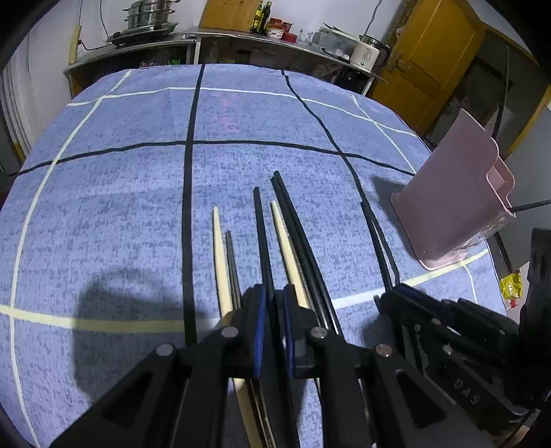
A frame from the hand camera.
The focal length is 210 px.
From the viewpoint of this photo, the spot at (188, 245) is 5.0 in away.
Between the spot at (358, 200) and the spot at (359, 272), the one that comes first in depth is the spot at (359, 272).
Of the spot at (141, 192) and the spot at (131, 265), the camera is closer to the spot at (131, 265).
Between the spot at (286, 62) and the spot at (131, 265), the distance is 60.7 in.
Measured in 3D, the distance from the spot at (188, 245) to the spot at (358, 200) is 6.2 in.
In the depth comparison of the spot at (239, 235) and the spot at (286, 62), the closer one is the spot at (239, 235).
